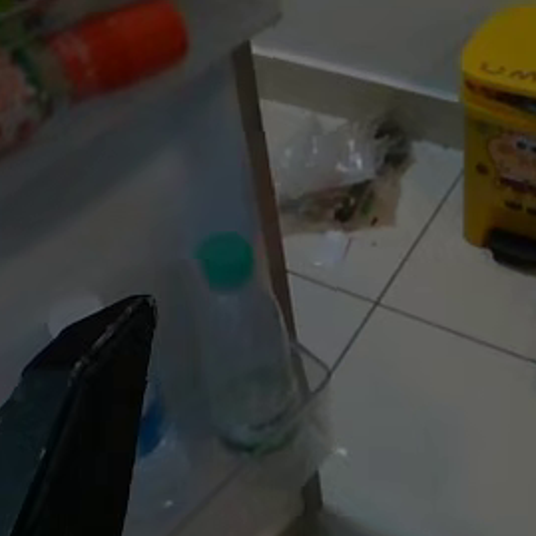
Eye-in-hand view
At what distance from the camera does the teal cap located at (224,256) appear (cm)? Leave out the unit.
42.4
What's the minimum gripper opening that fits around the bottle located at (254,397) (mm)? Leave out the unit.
50
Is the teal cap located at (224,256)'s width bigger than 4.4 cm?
no
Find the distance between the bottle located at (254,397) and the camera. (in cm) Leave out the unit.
48.3
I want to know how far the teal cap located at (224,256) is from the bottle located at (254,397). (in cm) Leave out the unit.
10.7
